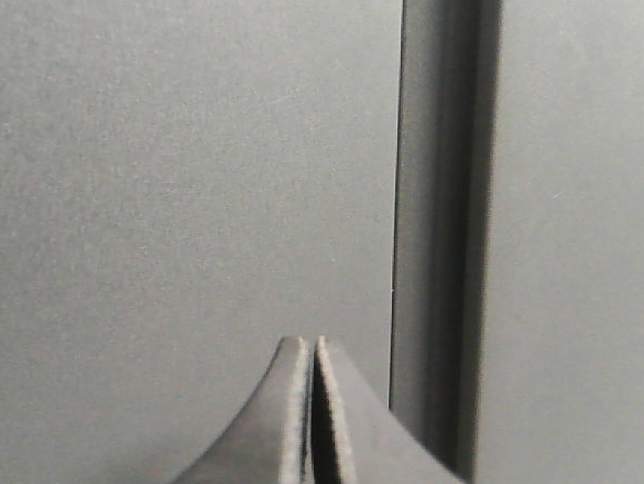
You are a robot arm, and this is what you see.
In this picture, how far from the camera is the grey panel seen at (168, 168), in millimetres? 198 millimetres
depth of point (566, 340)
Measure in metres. 0.304 metres
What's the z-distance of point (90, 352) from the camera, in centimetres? 19.4 centimetres
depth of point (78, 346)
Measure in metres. 0.191 metres
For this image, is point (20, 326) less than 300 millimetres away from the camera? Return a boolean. True
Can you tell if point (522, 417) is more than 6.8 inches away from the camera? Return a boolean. True
